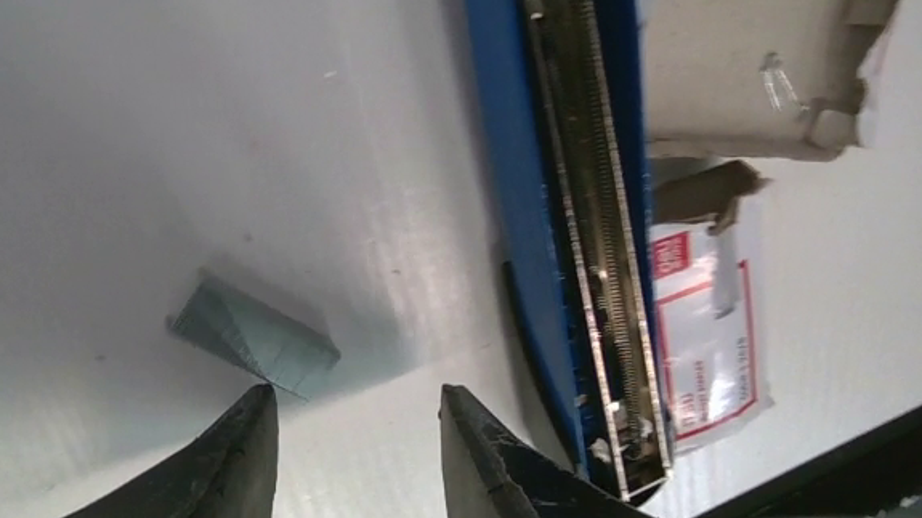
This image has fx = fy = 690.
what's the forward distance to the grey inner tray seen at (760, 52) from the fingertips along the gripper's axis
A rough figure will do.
Looks like 7 cm.
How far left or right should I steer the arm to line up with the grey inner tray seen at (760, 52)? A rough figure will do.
My estimate is 10 cm to the right.
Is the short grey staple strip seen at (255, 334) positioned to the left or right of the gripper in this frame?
For the short grey staple strip seen at (255, 334), it's left.
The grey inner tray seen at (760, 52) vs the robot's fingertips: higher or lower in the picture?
The grey inner tray seen at (760, 52) is higher in the picture.
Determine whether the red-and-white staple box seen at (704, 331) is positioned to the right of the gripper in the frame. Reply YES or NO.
YES
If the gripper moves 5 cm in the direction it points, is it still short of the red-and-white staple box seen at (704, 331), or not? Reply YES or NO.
NO
